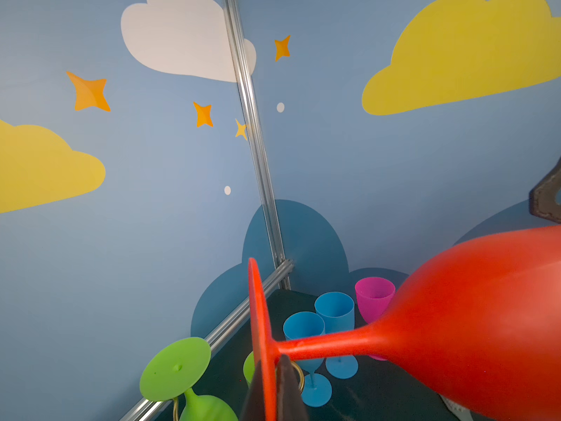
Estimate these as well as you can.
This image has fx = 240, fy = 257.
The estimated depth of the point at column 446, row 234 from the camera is 60.6 cm.
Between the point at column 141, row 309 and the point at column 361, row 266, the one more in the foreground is the point at column 141, row 309.
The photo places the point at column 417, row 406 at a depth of 44.0 cm.
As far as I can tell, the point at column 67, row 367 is 36.6 cm from the camera.
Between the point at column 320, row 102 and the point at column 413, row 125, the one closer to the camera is the point at column 413, row 125.
